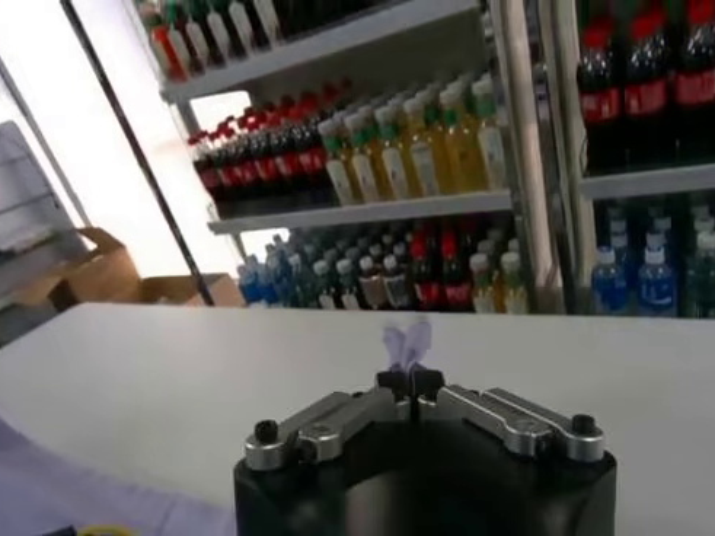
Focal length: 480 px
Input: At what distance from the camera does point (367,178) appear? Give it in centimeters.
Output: It's roughly 105.6 cm from the lens.
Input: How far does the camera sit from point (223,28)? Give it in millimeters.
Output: Looks like 1110 mm.
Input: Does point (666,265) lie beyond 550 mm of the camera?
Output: yes
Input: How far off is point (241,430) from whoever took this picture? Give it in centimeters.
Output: 40.0 cm.
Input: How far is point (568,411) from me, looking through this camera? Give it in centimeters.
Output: It's roughly 30.2 cm from the lens.
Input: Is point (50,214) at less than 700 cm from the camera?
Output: yes
